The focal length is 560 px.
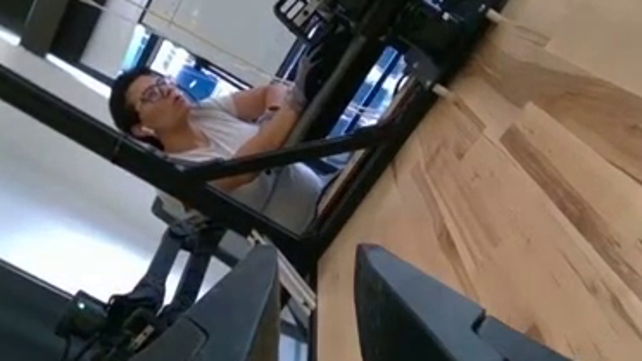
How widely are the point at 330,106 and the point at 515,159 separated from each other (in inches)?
30.58

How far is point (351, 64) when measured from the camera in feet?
3.960

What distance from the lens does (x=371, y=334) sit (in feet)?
0.306

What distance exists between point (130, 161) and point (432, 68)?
43.6 cm

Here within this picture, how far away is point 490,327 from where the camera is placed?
2.91 inches

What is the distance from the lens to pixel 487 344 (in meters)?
0.069

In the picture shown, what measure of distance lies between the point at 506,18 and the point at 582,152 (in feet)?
1.021

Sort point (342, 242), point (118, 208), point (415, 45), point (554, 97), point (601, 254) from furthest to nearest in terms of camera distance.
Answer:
point (118, 208) → point (342, 242) → point (415, 45) → point (554, 97) → point (601, 254)

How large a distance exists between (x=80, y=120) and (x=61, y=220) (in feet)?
8.344

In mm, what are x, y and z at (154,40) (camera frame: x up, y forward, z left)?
(899, 3499, 1071)

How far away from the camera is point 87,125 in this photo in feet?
2.487

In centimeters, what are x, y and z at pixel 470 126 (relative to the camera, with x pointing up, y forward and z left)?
(5.7, 60.9, -15.7)

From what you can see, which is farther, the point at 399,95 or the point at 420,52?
the point at 399,95

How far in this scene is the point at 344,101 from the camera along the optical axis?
124.3 cm

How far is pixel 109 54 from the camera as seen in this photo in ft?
11.467

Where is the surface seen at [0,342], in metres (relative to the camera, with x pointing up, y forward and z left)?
(-0.605, 1.982, 1.191)

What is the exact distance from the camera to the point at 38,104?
74.1 centimetres

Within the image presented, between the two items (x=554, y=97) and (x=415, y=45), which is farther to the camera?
(x=415, y=45)

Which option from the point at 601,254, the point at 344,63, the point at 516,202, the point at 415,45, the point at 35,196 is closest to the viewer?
the point at 601,254

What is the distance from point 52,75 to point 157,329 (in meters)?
3.019

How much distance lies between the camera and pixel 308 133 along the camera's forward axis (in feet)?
4.156

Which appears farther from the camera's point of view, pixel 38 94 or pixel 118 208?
pixel 118 208

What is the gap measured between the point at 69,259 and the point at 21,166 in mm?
857
